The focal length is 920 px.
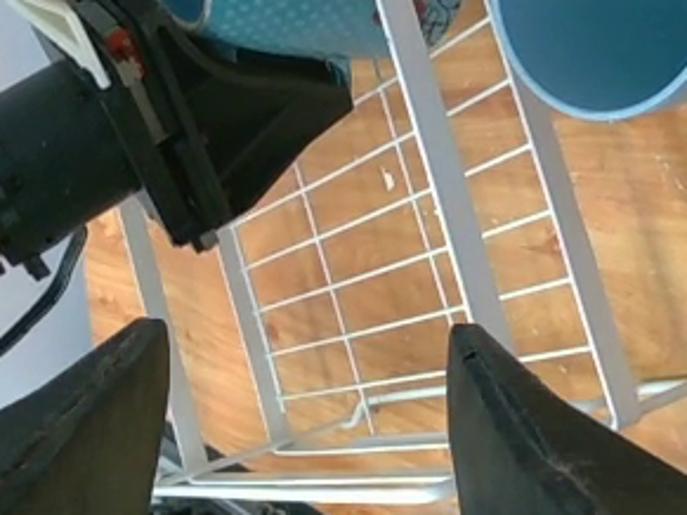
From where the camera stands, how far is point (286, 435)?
541 millimetres

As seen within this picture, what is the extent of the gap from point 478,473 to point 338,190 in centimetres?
42.1

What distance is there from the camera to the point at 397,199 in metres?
0.488

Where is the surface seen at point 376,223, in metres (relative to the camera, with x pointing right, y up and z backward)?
(0.018, 0.019, -0.507)

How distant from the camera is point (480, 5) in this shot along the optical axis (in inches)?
16.24

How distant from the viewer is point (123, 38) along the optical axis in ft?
0.977

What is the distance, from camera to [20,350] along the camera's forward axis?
93.1 cm

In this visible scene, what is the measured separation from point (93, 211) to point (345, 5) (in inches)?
4.66

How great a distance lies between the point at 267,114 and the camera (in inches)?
14.43

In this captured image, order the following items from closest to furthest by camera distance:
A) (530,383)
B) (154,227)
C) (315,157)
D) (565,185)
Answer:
(530,383)
(565,185)
(315,157)
(154,227)

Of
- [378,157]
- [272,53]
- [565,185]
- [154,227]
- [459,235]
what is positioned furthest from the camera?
[154,227]

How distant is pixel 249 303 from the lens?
1.805 feet

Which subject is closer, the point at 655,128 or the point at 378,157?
the point at 655,128

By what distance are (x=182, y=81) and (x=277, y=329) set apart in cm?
30.9

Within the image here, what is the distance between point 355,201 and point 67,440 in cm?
42.8

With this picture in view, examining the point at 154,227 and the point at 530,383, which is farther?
the point at 154,227

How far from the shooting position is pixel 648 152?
0.359 metres

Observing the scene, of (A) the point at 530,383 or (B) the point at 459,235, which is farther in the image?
(B) the point at 459,235

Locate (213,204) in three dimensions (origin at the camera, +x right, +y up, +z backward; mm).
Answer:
(-50, 21, -353)

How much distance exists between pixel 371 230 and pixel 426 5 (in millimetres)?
185

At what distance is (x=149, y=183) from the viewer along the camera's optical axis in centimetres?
32.8

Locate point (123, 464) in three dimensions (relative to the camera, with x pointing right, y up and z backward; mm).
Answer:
(-29, -27, -121)

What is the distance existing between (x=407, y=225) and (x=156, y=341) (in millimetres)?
353
